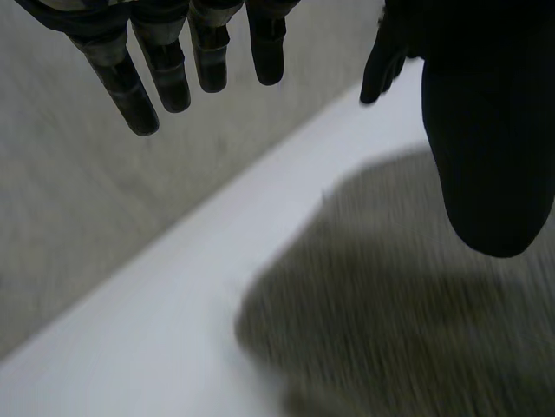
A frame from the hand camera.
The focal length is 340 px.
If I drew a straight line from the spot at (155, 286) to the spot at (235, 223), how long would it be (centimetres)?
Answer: 12.5 cm
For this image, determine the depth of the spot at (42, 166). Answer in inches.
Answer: 20.8 in
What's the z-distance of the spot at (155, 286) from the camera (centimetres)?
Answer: 41.9 cm
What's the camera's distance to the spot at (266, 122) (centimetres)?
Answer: 72.7 cm
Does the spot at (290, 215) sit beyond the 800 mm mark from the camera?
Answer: no
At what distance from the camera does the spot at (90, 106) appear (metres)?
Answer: 0.556 m
